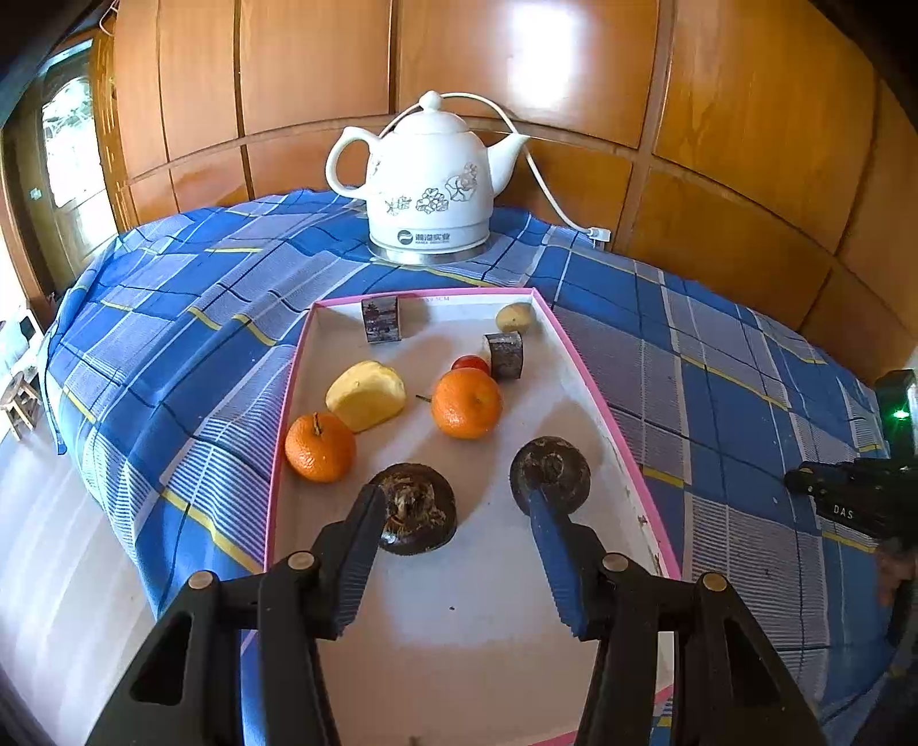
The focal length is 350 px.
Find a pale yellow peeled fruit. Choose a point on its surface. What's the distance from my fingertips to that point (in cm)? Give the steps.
Where the fingertips would meet: at (455, 492), depth: about 13.1 cm
Pale yellow peeled fruit: at (368, 395), depth: about 21.0 cm
Forward = object depth - fingertip depth = 21.0 - 13.1 = 7.9 cm
Right of the fingertips: about -5.3 cm
Down from the fingertips: about -3.8 cm
Total distance = sqrt(forward^2 + right^2 + down^2) = sqrt(7.9^2 + (-5.3)^2 + (-3.8)^2) = 10.2 cm
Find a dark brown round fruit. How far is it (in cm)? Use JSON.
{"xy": [419, 496], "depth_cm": 16.0}
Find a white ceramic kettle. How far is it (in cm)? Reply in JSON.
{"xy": [431, 185], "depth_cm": 30.7}
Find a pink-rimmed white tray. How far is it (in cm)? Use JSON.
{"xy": [457, 648], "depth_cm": 13.4}
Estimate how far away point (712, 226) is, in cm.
37.3
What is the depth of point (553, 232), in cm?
46.9
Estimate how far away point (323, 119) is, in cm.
44.7
